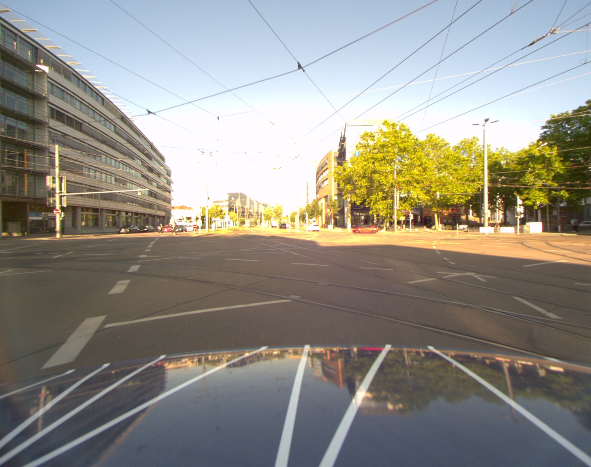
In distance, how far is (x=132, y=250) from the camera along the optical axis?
51.1 ft

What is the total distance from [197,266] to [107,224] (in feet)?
159

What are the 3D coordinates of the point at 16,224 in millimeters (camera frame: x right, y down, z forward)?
(-35351, -1211, 32545)

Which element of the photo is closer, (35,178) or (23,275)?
(23,275)

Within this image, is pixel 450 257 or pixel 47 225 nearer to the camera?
pixel 450 257

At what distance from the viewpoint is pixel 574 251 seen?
41.3 ft

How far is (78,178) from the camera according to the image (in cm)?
3725

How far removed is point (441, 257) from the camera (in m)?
11.1

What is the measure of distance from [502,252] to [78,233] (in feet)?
167

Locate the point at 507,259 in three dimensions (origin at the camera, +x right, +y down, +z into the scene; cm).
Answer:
(966, 116, 1040)

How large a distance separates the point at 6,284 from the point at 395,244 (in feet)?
60.6

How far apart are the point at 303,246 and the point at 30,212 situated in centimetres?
3805

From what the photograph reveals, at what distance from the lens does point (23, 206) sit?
3252cm

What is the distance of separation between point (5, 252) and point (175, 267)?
46.1 ft

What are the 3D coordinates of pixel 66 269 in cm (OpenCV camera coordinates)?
(-842, 131, 942)

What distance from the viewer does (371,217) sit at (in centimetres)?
6906

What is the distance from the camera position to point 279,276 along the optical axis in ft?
25.3

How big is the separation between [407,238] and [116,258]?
73.4ft

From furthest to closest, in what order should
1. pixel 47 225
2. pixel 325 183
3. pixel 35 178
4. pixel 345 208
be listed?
pixel 325 183
pixel 345 208
pixel 47 225
pixel 35 178

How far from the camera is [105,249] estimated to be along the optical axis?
16315 mm

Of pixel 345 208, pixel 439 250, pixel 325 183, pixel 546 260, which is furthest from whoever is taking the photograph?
pixel 325 183

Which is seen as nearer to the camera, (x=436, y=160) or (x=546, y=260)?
(x=546, y=260)

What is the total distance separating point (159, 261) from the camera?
1126 centimetres
